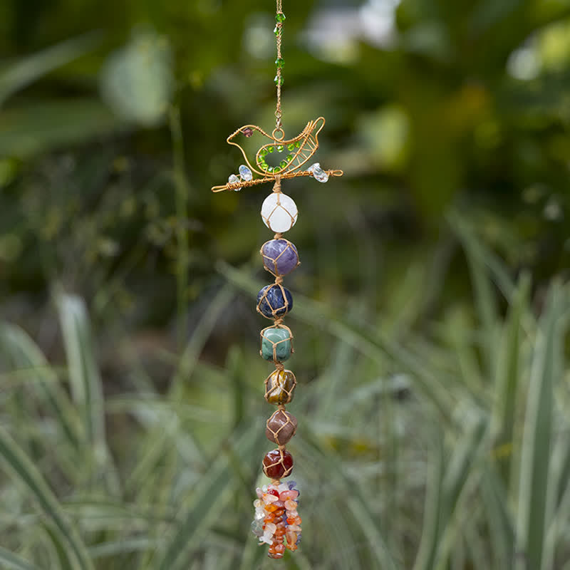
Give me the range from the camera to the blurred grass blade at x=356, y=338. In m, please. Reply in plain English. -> Somewhere near 0.867 metres.
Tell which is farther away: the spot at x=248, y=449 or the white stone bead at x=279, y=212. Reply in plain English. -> The spot at x=248, y=449 is the farther one.
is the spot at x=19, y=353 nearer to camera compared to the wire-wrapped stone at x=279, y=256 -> no
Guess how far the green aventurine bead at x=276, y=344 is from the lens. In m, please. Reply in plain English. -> Somewhere near 0.577 metres.
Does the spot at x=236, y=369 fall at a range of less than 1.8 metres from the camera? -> yes
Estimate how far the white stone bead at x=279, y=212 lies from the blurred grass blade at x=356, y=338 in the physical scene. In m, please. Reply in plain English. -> About 0.309 metres, straight-line.
